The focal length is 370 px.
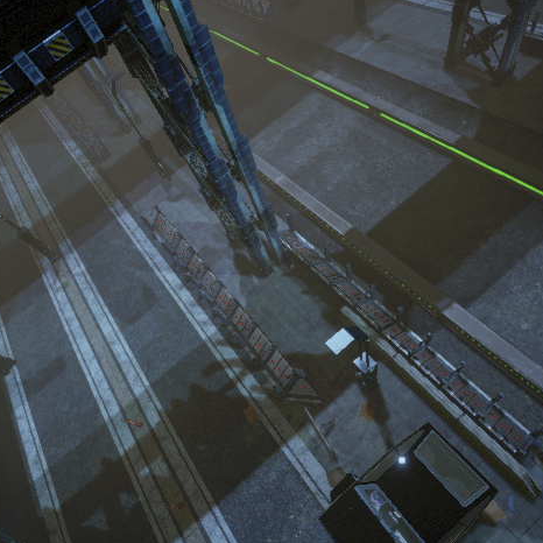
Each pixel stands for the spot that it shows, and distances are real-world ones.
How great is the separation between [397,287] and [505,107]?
9680mm

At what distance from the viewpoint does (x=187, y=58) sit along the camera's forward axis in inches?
1121

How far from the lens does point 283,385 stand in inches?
522

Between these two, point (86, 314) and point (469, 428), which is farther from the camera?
point (86, 314)

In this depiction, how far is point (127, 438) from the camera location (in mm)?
13857

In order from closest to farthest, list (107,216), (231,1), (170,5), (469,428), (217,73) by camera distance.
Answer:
(170,5), (217,73), (469,428), (107,216), (231,1)

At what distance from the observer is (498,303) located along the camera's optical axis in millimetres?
14455

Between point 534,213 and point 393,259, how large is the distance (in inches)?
233

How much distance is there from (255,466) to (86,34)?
12.7 m

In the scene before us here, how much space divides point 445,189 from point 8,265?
2324cm

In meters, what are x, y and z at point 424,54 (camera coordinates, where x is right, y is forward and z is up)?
(7.97, 20.48, 11.42)

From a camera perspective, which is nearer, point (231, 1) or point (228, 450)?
point (228, 450)

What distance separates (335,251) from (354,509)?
32.9 feet

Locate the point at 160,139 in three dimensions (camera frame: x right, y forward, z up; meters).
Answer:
(-6.91, 22.54, 8.11)

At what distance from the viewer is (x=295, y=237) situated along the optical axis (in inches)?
643

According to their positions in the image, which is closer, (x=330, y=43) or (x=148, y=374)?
(x=148, y=374)

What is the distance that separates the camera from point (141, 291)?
17.1m

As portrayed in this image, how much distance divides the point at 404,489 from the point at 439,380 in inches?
142

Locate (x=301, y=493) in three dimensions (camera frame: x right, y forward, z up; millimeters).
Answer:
(895, 11796, -7023)

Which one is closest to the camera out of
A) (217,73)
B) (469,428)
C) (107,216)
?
(217,73)

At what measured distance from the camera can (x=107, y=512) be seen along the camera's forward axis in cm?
1271

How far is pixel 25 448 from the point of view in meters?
14.6

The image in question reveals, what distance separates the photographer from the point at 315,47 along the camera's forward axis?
23606 mm
